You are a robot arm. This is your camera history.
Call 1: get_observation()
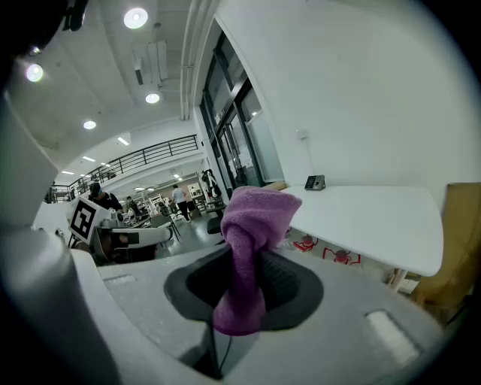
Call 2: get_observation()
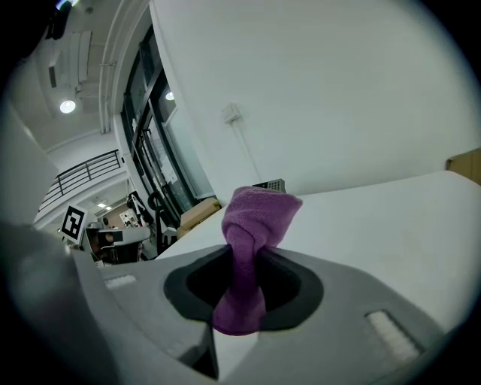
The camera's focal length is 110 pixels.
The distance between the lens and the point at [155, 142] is 178.4 centimeters.
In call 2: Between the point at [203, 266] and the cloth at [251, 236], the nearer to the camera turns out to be the point at [203, 266].
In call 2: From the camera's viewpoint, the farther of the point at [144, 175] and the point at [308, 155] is the point at [144, 175].
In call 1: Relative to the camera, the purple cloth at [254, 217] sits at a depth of 9.6 centimeters.
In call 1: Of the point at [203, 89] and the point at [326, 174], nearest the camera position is the point at [326, 174].
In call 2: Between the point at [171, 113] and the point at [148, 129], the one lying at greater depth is the point at [148, 129].
